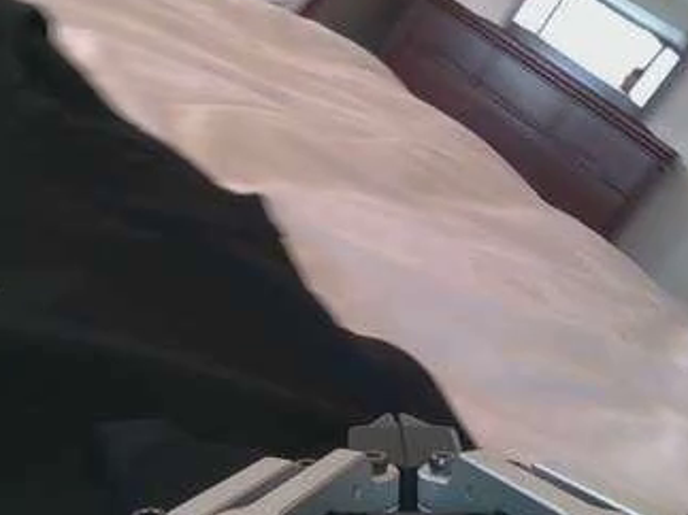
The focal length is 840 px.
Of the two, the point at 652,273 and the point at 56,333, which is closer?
the point at 56,333

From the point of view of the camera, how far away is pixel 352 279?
1.552ft

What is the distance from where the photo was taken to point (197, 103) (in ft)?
1.881

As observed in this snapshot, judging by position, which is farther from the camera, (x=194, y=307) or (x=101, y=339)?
(x=194, y=307)

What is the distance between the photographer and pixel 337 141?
29.54 inches

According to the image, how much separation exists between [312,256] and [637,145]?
2.554m

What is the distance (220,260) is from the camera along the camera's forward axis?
366mm

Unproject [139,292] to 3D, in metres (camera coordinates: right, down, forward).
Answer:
(-0.077, 0.013, 0.318)

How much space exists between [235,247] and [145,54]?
0.965 ft

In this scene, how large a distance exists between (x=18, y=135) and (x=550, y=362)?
14.78 inches

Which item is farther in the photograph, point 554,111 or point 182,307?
point 554,111

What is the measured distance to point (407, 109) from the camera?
4.043ft

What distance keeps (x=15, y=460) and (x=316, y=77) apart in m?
0.807

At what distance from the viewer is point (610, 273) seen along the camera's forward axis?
1.097 m

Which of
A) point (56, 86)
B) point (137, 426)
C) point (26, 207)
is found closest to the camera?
point (137, 426)

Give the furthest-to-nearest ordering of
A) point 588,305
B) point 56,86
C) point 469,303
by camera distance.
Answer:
point 588,305
point 469,303
point 56,86

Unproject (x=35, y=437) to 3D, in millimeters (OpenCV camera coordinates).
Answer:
(-82, 48, 224)

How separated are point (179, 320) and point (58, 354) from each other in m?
0.075

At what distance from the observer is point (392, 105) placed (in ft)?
3.822

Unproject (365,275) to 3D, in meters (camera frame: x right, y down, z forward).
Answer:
(0.013, 0.011, 0.489)

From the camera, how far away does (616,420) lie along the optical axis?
21.79 inches

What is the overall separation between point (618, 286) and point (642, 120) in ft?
7.752

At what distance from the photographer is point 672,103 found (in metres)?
3.148
